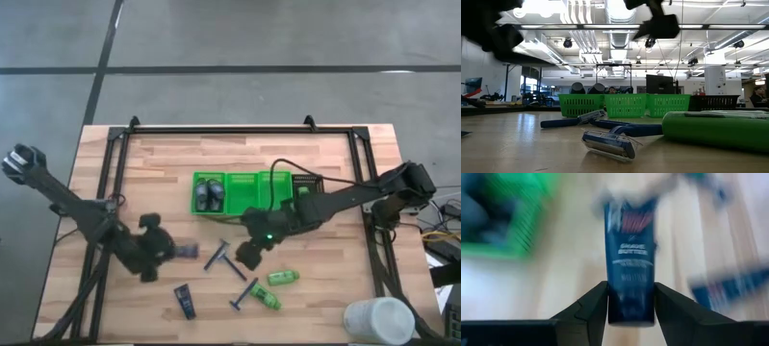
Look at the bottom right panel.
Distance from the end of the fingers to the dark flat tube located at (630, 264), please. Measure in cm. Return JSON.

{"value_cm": 2.4}

